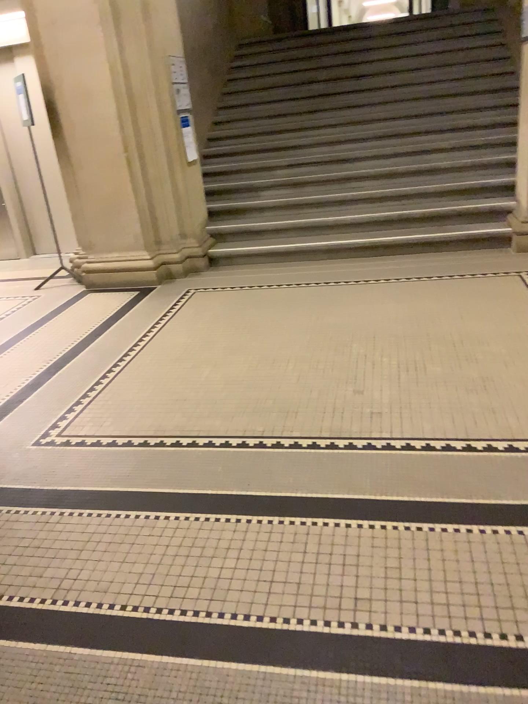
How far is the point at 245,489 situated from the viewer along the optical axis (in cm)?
230

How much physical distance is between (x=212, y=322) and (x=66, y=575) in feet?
7.80

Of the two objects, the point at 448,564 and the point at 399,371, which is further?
the point at 399,371

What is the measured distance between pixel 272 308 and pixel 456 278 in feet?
4.72

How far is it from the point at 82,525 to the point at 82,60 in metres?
3.86

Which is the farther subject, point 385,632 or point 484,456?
point 484,456

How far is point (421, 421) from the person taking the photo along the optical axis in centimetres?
261

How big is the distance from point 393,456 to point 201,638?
3.57 ft

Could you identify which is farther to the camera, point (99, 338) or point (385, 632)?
point (99, 338)

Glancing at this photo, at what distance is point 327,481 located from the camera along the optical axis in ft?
7.50

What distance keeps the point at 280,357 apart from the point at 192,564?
166 cm

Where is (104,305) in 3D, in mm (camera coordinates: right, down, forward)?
(-1301, -321, 4797)

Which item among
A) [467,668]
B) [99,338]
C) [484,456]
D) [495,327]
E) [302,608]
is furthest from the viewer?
[99,338]

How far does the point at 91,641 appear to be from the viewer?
1710mm

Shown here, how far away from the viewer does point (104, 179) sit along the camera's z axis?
499cm

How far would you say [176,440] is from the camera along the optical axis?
8.84 ft

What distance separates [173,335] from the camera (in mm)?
3965

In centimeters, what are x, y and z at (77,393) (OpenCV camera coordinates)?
(-104, 27, 328)

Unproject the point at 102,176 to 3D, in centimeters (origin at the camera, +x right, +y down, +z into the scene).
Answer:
(-138, -144, 499)

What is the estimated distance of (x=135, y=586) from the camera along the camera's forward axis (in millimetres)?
1889

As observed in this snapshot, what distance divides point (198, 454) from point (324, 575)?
2.97 feet

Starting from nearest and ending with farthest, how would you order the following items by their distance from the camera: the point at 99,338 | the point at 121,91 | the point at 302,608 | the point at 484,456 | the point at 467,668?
the point at 467,668
the point at 302,608
the point at 484,456
the point at 99,338
the point at 121,91

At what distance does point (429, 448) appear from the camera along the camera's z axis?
2.42 meters
